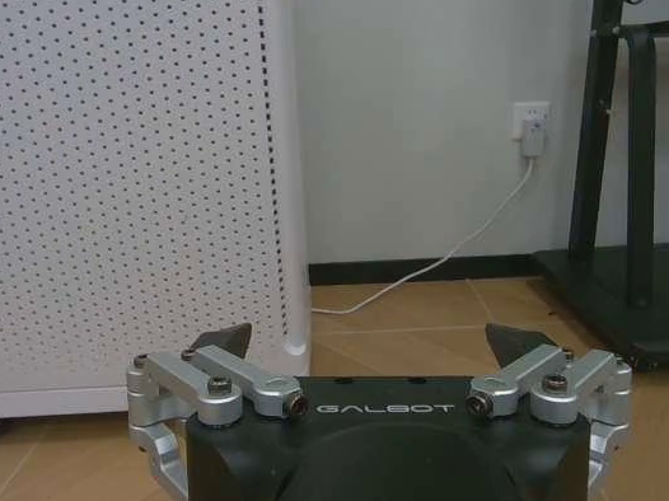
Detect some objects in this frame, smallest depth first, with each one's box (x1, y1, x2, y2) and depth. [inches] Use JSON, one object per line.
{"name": "white plug adapter", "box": [520, 118, 546, 159], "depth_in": 44.5}
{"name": "white wall socket", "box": [511, 100, 551, 141], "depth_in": 44.9}

